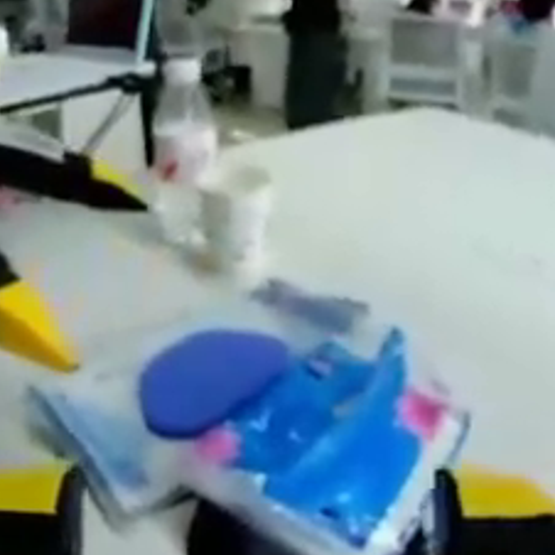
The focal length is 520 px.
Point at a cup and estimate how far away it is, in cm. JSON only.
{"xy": [244, 207], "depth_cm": 42.5}
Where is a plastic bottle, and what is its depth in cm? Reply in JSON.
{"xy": [185, 124], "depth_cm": 47.5}
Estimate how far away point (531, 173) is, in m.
0.711
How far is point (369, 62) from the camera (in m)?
3.562
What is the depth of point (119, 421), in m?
0.289
